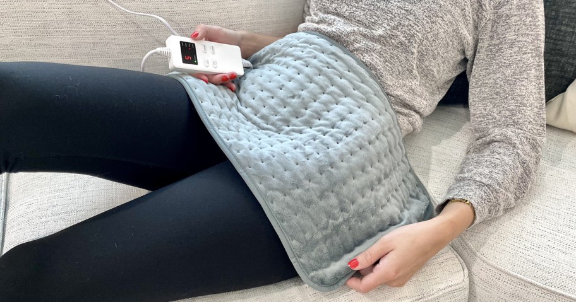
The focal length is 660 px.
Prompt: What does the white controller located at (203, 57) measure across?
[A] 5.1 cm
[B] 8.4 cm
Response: A

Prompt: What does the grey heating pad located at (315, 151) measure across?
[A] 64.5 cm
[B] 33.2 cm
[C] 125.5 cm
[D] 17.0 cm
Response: B

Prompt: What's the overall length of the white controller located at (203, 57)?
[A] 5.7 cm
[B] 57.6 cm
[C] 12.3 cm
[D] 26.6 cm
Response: C

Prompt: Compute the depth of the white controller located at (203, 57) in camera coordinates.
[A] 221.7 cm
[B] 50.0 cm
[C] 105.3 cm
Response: C

